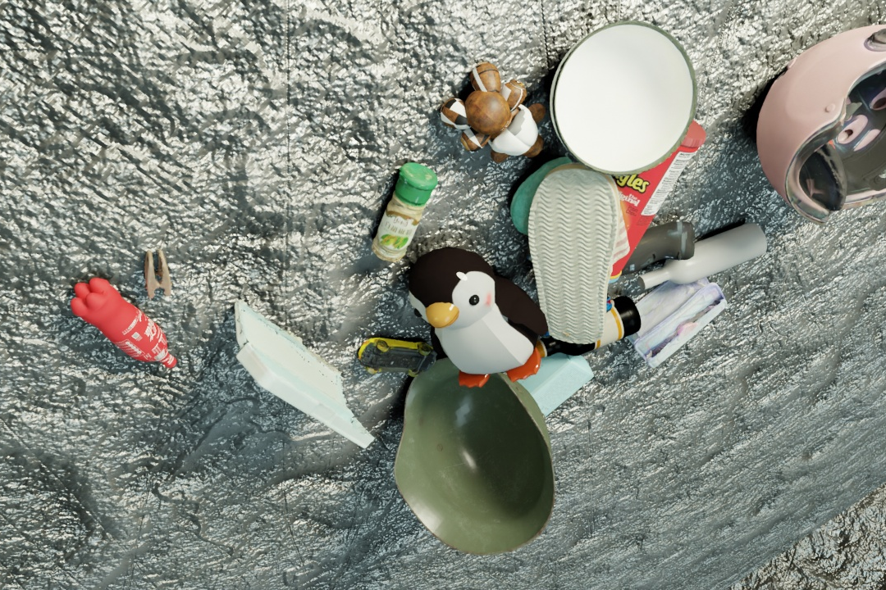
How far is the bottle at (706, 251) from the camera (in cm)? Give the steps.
Opposite edges: (641, 281), (765, 236)
Physical size ~ 19.3 cm
Size in the image = sqrt((765 - 641)**2 + (281 - 236)**2) = 132 px
Focal length ~ 750 px
Distance = focal length * physical size / size in the image = 750 * 19.3 / 132 = 109.7 cm
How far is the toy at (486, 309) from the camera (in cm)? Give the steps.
Opposite edges: (473, 251), (473, 387)
Physical size ~ 16.6 cm
Size in the image = 387 - 251 = 136 px
Distance = focal length * physical size / size in the image = 750 * 16.6 / 136 = 91.5 cm
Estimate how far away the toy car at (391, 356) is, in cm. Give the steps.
Opposite edges: (356, 354), (435, 359)
Physical size ~ 10.4 cm
Size in the image = sqrt((435 - 356)**2 + (359 - 354)**2) = 79 px
Distance = focal length * physical size / size in the image = 750 * 10.4 / 79 = 98.7 cm
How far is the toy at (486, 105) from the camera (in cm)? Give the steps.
Opposite edges: (468, 80), (543, 144)
Physical size ~ 10.3 cm
Size in the image = sqrt((543 - 468)**2 + (144 - 80)**2) = 99 px
Distance = focal length * physical size / size in the image = 750 * 10.3 / 99 = 78.0 cm
